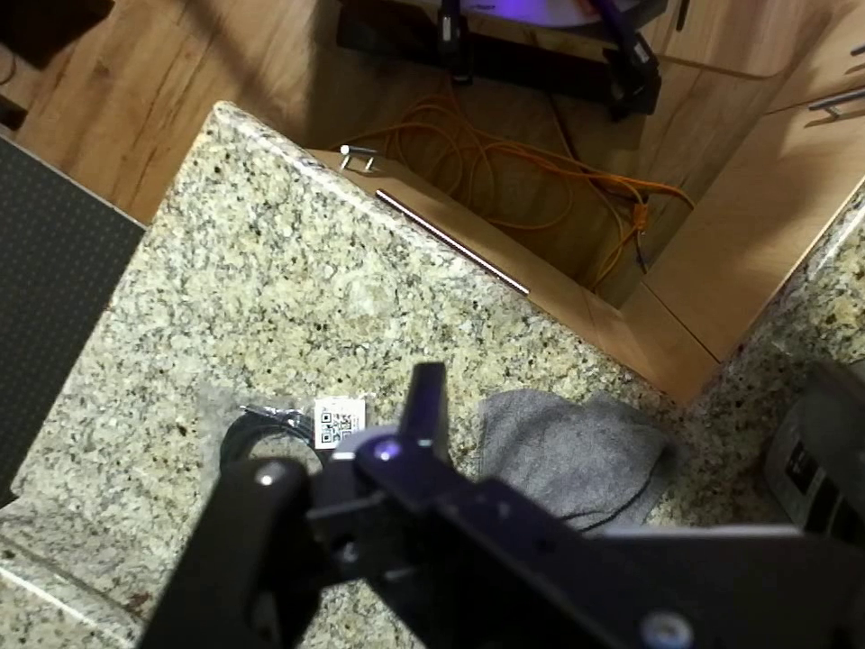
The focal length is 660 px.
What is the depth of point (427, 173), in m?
1.539
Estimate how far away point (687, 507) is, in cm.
69.4
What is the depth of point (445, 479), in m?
0.106
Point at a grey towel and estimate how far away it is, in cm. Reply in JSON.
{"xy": [580, 456], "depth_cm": 66.6}
